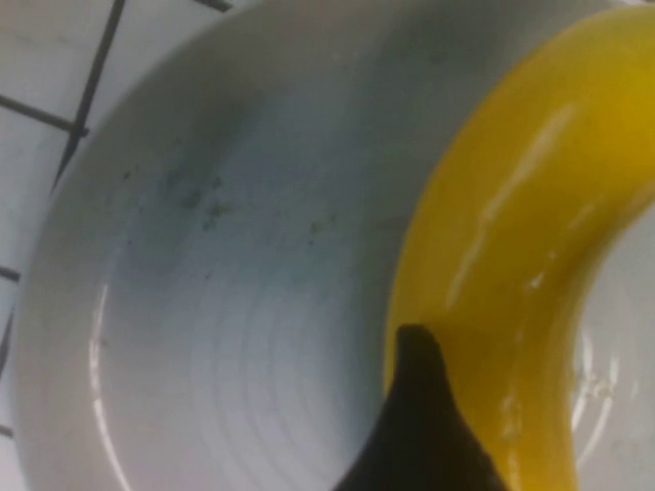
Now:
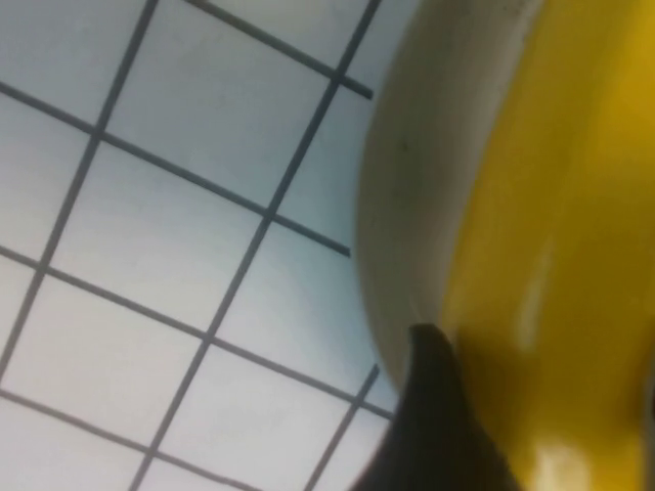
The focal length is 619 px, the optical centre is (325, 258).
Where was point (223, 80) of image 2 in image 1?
out of view
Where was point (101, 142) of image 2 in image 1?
out of view
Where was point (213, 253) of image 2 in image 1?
out of view
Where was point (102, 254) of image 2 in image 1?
out of view
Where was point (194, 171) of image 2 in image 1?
out of view
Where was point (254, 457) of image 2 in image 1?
out of view
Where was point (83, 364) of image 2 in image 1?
out of view
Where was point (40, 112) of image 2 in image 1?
out of view
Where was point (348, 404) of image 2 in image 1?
out of view
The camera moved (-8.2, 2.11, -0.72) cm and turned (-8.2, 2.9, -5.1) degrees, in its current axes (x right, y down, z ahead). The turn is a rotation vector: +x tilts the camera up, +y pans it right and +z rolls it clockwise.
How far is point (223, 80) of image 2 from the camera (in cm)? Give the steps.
In image 1: out of view, so can't triangulate
Estimated depth ~ 16.3 cm
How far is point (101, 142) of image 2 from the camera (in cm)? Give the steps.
In image 1: out of view, so can't triangulate
Estimated depth ~ 16.4 cm
